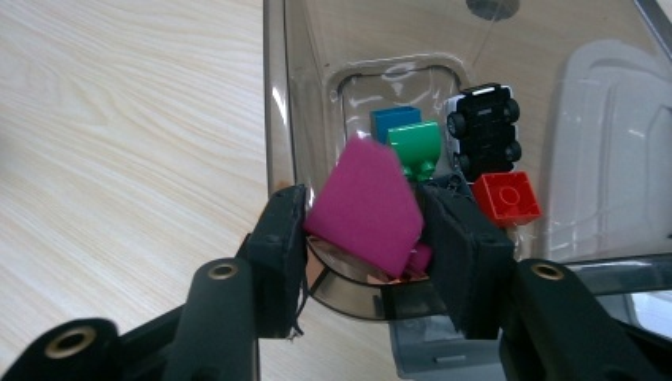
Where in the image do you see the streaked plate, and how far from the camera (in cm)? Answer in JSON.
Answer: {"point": null, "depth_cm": null}
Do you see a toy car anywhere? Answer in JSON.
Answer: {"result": true}
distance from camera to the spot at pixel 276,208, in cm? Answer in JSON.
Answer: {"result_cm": 8.8}
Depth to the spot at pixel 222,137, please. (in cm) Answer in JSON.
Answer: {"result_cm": 28.7}
